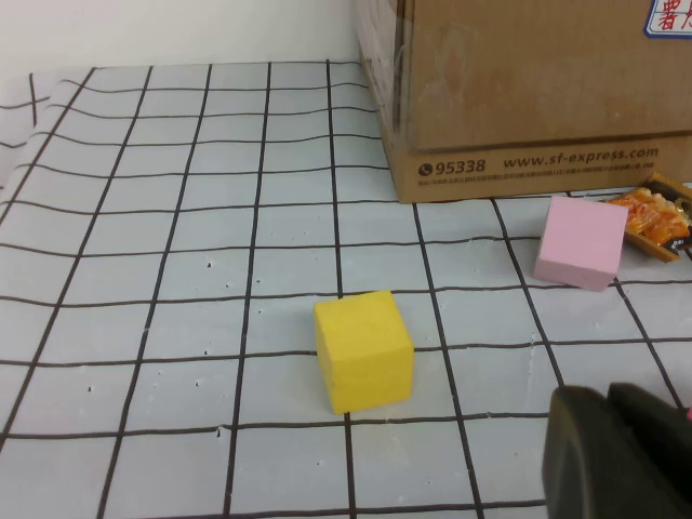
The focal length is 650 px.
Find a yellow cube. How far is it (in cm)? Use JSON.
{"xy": [363, 349], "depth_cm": 26.7}
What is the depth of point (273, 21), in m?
0.530
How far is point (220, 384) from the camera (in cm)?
29.8
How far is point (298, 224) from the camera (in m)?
0.386
